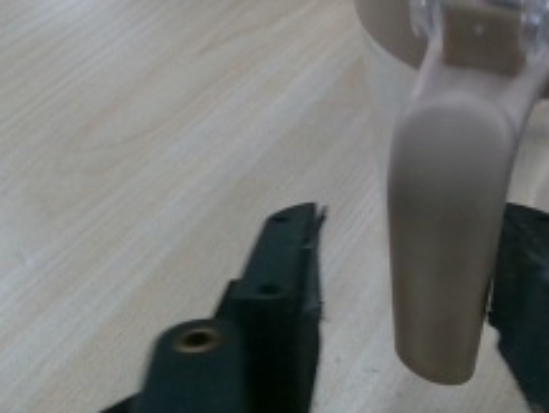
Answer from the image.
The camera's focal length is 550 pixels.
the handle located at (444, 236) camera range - 3.3 in
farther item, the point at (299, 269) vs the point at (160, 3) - the point at (160, 3)
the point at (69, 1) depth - 12.8 in
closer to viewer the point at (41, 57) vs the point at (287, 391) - the point at (287, 391)
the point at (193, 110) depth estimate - 9.3 in
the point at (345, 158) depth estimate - 7.9 in
